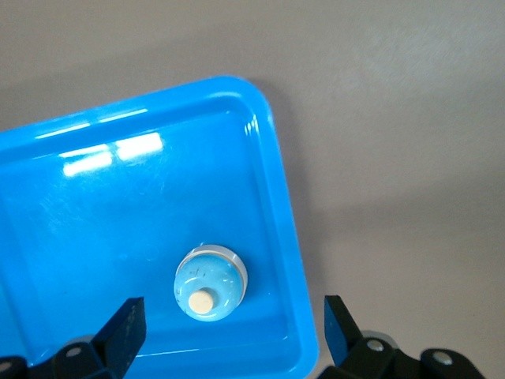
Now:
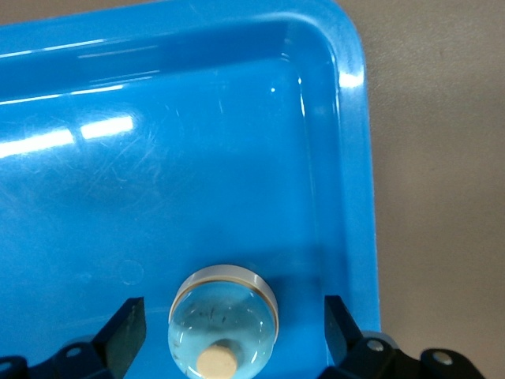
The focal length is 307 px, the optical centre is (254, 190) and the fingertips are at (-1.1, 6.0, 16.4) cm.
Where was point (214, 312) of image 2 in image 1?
[198, 271]
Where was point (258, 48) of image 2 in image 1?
[214, 107]
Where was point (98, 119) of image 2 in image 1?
[126, 157]
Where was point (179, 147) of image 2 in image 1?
[175, 169]
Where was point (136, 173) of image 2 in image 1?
[149, 188]
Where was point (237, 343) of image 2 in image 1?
[214, 290]
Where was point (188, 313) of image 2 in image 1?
[184, 272]
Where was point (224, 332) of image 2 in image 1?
[205, 283]
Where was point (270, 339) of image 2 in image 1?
[238, 291]
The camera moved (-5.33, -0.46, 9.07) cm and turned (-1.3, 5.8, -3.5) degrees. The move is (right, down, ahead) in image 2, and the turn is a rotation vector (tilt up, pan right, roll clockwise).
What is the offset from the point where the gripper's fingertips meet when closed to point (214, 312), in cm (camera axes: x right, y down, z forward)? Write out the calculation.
Match in image 1: (198, 271)
Lens distortion: small
With the camera's turn undone = (198, 271) rotated by (1.3, -5.8, 3.5) degrees = (161, 261)
Disparity in x = 161 - 214 = -53 px
Pixels from centre = 161 - 254 = -93 px
Depth = (focal length · move right - pixels from centre · move ahead) / disparity = (307 · (-5.33) - (-93) · 9.07) / (-53) = (-1636.31 - (-843.51)) / (-53) = -792.8 / (-53) = 15.0 cm
Right of the camera = (x - centre x) · depth / focal length = (214 - 254) · 15.0 / 307 = -2.0 cm
Down from the camera = (y - centre y) · depth / focal length = (312 - 190) · 15.0 / 307 = 6.0 cm
From the fingertips = (right, down, depth) - fingertips = (-2.0, 6.0, 15.0) - (-1.1, 6.0, 16.4) = (-0.9, 0.0, -1.4) cm
Would the fingertips close on that exact spot? yes
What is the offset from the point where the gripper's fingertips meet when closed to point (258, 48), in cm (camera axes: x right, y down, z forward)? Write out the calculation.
Match in image 1: (214, 107)
Lens distortion: small
With the camera's turn undone = (214, 107) rotated by (1.3, -5.8, 3.5) degrees = (187, 95)
Disparity in x = 187 - 258 = -71 px
Pixels from centre = 187 - 254 = -67 px
Depth = (focal length · move right - pixels from centre · move ahead) / disparity = (307 · (-5.33) - (-67) · 9.07) / (-71) = (-1636.31 - (-607.69)) / (-71) = -1028.62 / (-71) = 14.5 cm
Right of the camera = (x - centre x) · depth / focal length = (258 - 254) · 14.5 / 307 = 0.2 cm
Down from the camera = (y - centre y) · depth / focal length = (48 - 190) · 14.5 / 307 = -6.7 cm
From the fingertips = (right, down, depth) - fingertips = (0.2, -6.7, 14.5) - (-1.1, 6.0, 16.4) = (1.3, -12.7, -1.9) cm
Would the fingertips close on that exact spot? no
